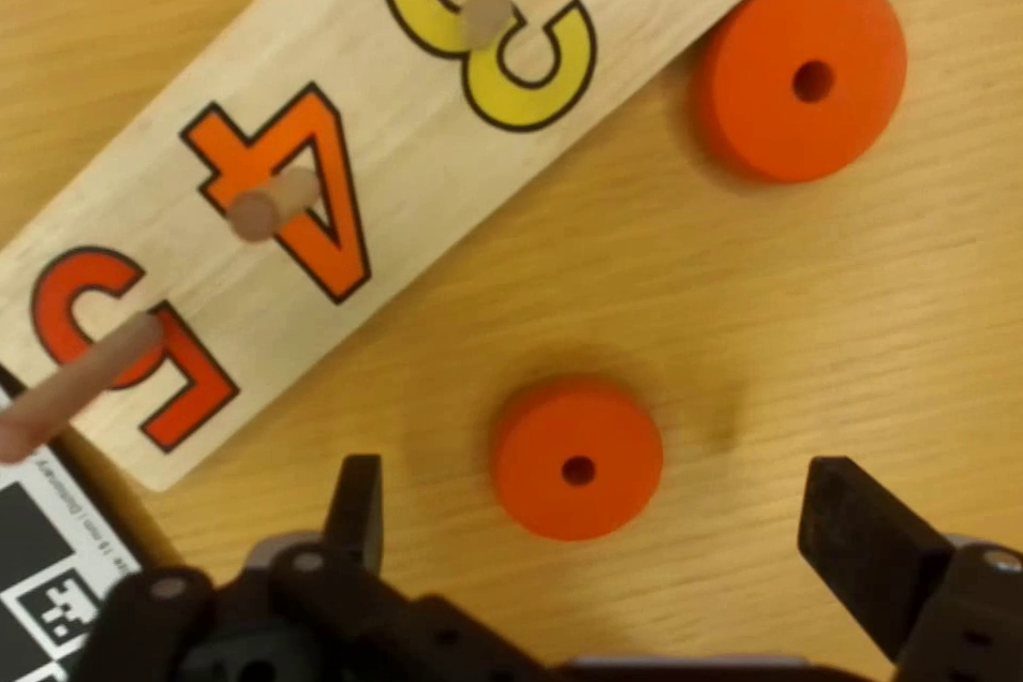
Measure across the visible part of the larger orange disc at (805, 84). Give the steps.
Physical size ≈ 3.8 cm
Edges: (691, 84), (905, 84)
Apparent size = 905 - 691 = 214 px
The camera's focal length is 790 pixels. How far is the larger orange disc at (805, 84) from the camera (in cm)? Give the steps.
Distance = focal length · physical size / apparent size = 790 · 3.8 / 214 = 14.0 cm
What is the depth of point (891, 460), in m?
0.181
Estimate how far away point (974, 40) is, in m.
0.150
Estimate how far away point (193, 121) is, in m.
0.137
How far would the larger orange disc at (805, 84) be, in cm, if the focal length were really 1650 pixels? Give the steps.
Distance = focal length · physical size / apparent size = 1650 · 3.8 / 214 = 29.3 cm
